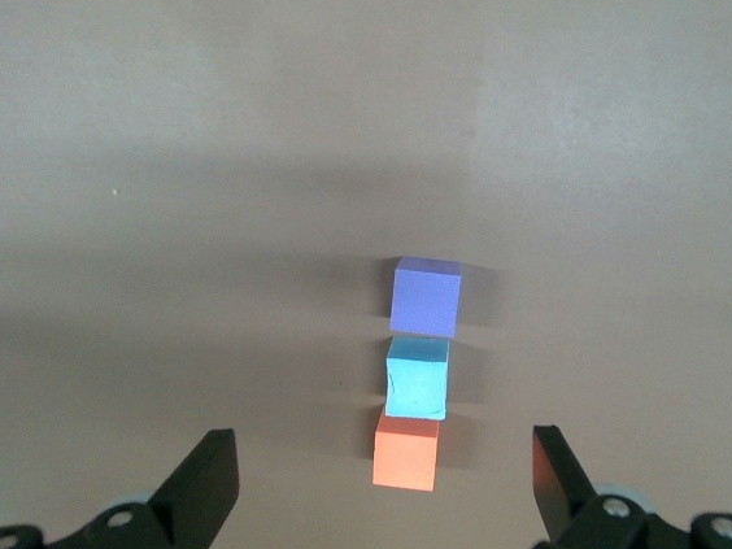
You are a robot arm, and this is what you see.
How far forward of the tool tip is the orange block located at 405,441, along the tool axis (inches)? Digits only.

12.3

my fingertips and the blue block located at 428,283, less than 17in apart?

yes

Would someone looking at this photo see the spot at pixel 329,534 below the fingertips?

yes

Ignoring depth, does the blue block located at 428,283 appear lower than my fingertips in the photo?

no

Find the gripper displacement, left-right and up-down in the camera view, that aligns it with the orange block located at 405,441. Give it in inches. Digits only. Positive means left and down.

[0.0, 6.5]

